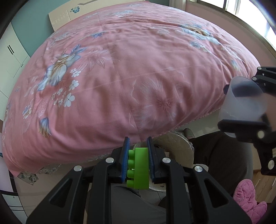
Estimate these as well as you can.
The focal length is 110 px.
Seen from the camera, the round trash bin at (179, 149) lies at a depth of 465mm.
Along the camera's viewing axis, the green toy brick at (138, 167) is 90mm out.
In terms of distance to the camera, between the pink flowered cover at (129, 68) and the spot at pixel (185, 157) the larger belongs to the spot at pixel (185, 157).
